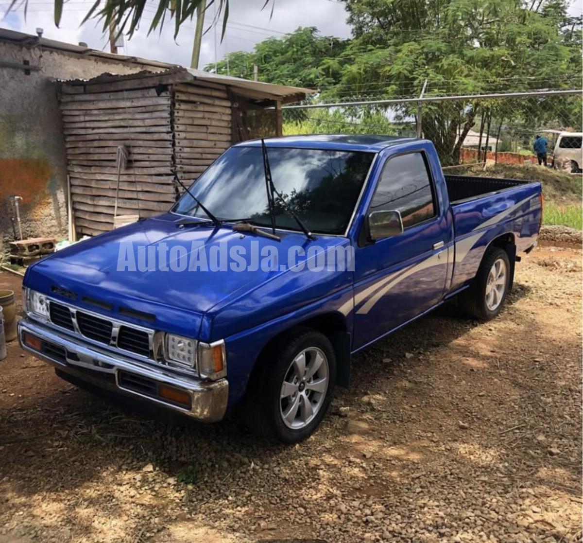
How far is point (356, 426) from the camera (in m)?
3.78
